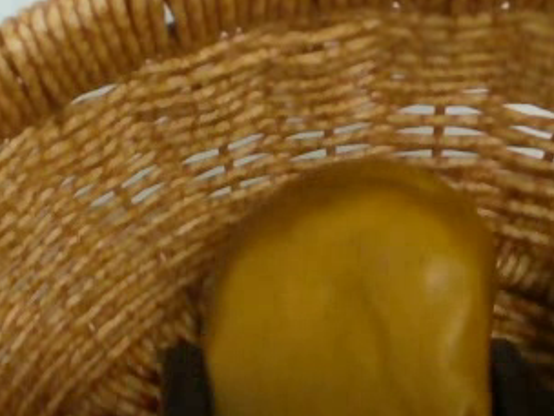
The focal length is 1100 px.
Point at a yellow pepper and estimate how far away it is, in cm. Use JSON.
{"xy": [348, 316], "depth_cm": 17.5}
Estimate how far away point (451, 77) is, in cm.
20.8
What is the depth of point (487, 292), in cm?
17.9
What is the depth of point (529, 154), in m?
0.220
